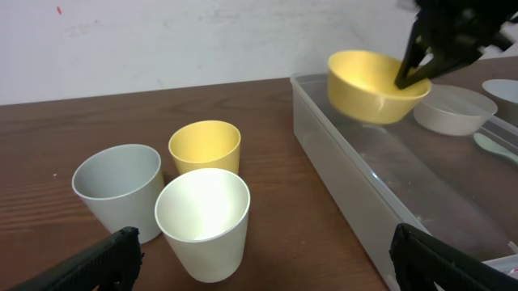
1. Report fingertip-to-container at column 443, row 114 range. In centimeters, please. Roughly is fine.
Approximately 43 cm.
2. Is the yellow bowl at column 367, row 98 right of the gripper or left of it?
Right, that's it.
3. Estimate how far the yellow cup at column 205, row 141 sits to the left or right of the gripper tips. In centimeters, please. Roughly is fine.
For the yellow cup at column 205, row 141: 7 cm left.
4. What is the projected distance from the fingertips to the yellow cup at column 205, row 141 along the approach direction (centimeters)? Roughly is fine.
Roughly 22 cm.
5. how far ahead along the gripper direction is the yellow bowl at column 367, row 98
In centimeters, please. Roughly is fine.
About 22 cm along the axis.
